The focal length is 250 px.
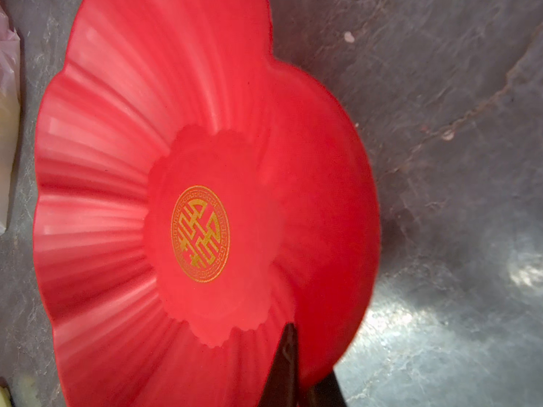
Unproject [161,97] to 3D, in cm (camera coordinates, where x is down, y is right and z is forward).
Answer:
(-6.4, -6.9, 16.5)

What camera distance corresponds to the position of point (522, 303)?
93mm

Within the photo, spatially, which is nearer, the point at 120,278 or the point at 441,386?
the point at 441,386

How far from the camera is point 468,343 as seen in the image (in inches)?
4.12

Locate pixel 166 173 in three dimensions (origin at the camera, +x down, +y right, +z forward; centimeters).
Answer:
(-2.0, -7.4, 18.7)

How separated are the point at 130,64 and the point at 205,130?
56mm

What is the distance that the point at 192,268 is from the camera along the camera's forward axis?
17.6 centimetres

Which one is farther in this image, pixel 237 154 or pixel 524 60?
pixel 237 154

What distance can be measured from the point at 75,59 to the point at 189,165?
3.42 inches

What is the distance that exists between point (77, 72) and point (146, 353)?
0.18 m

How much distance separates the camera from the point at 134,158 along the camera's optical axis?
193 mm

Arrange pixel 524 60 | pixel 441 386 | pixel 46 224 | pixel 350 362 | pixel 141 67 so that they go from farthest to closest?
pixel 46 224 > pixel 141 67 > pixel 350 362 > pixel 441 386 > pixel 524 60

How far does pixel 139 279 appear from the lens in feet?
0.68

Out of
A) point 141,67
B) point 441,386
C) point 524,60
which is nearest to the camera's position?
point 524,60

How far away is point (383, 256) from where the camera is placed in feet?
0.39

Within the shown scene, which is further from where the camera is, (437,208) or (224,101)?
(224,101)

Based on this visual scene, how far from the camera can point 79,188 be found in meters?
0.20

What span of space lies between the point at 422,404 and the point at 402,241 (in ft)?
0.26

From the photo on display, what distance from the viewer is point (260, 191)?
0.14 m

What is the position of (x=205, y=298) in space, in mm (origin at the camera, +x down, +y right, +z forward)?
(59, -42, 170)

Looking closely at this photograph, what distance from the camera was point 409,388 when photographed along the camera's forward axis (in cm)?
12.1

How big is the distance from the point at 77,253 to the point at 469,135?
26.3 centimetres

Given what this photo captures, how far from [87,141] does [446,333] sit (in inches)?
9.69
